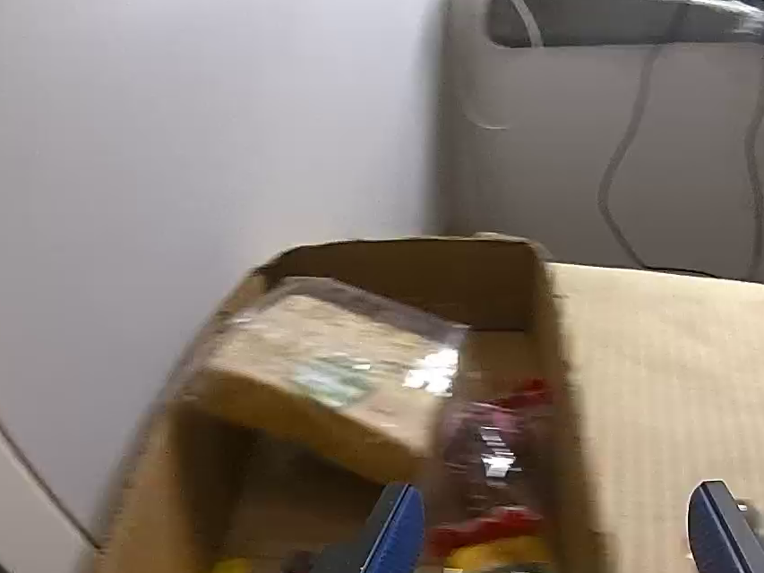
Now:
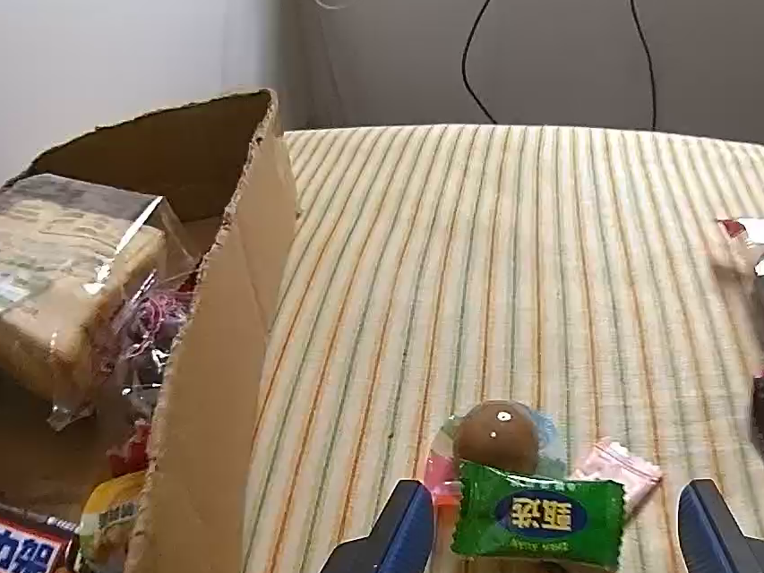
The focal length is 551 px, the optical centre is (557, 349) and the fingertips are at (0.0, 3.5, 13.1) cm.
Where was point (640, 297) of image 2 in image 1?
out of view
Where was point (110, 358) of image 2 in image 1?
[452, 454]
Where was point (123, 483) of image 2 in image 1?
[482, 551]
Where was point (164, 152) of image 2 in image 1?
[426, 273]
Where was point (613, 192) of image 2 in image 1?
out of view
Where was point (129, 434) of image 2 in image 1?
[473, 515]
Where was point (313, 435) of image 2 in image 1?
[611, 520]
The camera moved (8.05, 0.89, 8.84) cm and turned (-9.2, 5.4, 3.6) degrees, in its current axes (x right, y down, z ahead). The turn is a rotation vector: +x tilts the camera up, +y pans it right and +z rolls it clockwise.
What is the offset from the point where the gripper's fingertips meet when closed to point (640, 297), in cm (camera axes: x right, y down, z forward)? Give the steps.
Same point in image 1: out of view, so can't triangulate
Depth ≈ 21.6 cm
Right of the camera = (x - centre x) * depth / focal length = (640 - 557) * 21.6 / 551 = 3.3 cm
Down from the camera = (y - centre y) * depth / focal length = (297 - 349) * 21.6 / 551 = -2.0 cm
Offset = (right, down, depth) - fingertips = (3.3, -2.0, 21.6) - (0.0, 3.5, 13.1) = (3.3, -5.5, 8.5) cm
If I closed now, would that point be between the fingertips? no
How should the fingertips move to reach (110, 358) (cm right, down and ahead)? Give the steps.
Same point in image 1: (452, 454)
Lens distortion: too large to triangulate
Depth ≈ 13.2 cm
Right of the camera ≈ -14.2 cm
Down from the camera ≈ 0.3 cm
Offset = (right, down, depth) - fingertips = (-14.2, 0.3, 13.2) - (0.0, 3.5, 13.1) = (-14.2, -3.2, 0.1) cm
If I closed now, would that point be between the fingertips? no
